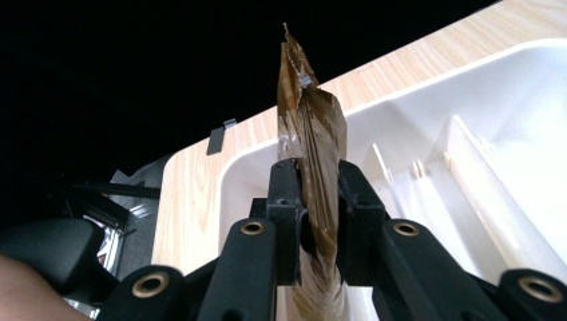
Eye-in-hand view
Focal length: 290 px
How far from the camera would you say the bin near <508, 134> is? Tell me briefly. 222 mm.
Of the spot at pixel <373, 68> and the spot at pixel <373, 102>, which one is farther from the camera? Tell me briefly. Probably the spot at pixel <373, 68>.
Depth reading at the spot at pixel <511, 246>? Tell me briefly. Estimated at 186 mm.
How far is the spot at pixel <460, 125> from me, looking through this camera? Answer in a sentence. The camera is 198 mm from the spot at pixel <460, 125>.
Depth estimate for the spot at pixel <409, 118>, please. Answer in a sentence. It's roughly 203 mm from the lens.
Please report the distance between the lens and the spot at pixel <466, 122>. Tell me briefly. Roughly 212 mm.
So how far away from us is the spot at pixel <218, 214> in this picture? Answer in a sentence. The spot at pixel <218, 214> sits about 199 mm away.
